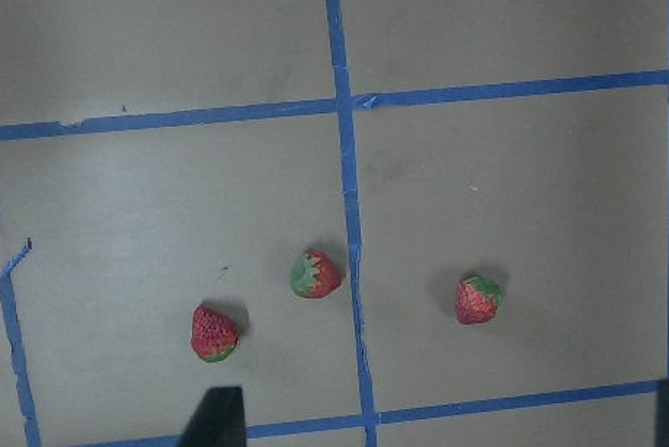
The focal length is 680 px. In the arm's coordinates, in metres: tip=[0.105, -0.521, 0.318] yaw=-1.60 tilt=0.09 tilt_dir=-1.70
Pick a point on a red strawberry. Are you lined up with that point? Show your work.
Red strawberry: pixel (215, 335)
Going straight down, the gripper lands at: (377, 187)
Offset right in the picture ~ -0.112 m
Offset up in the picture ~ -0.094 m
Picture right, in the arm's axes = (cos(yaw), sin(yaw)) = (cos(-1.60), sin(-1.60)) = (-0.029, -1.000)
Picture up, in the arm's axes = (-sin(yaw), cos(yaw)) = (1.000, -0.029)
Move = offset right * picture right + offset up * picture up = -0.112 * (-0.029, -1.000) + (-0.094) * (1.000, -0.029) = (-0.091, 0.115) m
Target = tip + move = (0.105, -0.521) + (-0.091, 0.115) = (0.014, -0.406) m
Length of the move = sqrt((-0.091)**2 + 0.115**2) = 0.147 m
Lined up (within 0.02 m)? 0.147 >= 0.02, so no
